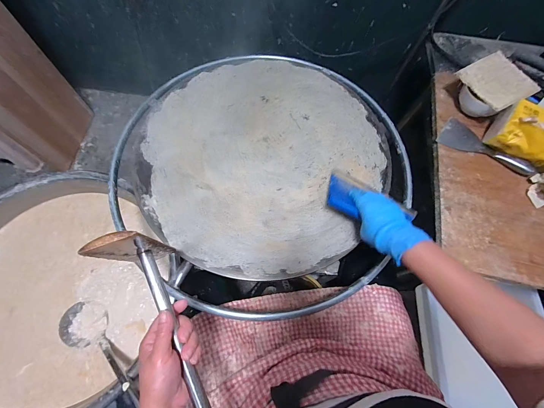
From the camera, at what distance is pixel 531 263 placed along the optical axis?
0.539 meters

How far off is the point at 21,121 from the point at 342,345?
122.7cm

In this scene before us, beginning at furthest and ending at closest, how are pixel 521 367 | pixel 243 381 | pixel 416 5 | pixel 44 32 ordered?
1. pixel 44 32
2. pixel 416 5
3. pixel 243 381
4. pixel 521 367

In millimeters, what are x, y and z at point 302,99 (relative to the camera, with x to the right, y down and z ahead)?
(77, -264, 655)

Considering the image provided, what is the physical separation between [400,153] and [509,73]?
335 mm

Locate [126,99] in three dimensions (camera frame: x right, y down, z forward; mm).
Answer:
(-725, -523, 1290)

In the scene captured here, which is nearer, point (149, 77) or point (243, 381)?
point (243, 381)

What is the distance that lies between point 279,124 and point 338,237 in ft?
0.988

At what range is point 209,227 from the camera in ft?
1.708

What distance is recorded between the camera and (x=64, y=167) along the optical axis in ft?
3.752

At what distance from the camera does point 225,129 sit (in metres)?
0.613

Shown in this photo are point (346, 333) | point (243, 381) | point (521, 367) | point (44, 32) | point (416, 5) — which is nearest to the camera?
point (521, 367)

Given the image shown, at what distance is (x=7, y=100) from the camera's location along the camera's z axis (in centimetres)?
84.9

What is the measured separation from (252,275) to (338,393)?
0.740 feet

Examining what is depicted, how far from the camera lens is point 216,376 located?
18.37 inches

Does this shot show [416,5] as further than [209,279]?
Yes

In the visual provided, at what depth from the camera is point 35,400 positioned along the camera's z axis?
59.1 centimetres

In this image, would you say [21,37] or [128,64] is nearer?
[21,37]

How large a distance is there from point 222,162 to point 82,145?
96.3 centimetres

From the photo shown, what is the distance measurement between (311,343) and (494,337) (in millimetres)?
290

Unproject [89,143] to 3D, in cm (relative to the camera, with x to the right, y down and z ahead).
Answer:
(-83.4, -27.7, 117.8)

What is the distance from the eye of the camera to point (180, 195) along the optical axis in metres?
0.544

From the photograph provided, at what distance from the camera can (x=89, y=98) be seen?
4.232 ft
